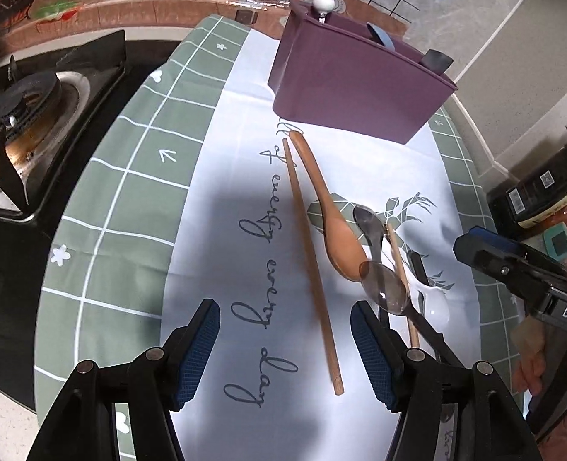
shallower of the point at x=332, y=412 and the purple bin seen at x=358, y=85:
The point at x=332, y=412.
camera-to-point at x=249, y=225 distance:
0.175 m.
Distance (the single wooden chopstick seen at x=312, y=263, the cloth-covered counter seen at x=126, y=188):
0.140 m.
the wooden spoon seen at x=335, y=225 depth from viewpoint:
0.189 m.
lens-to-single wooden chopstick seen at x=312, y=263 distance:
0.176 m.
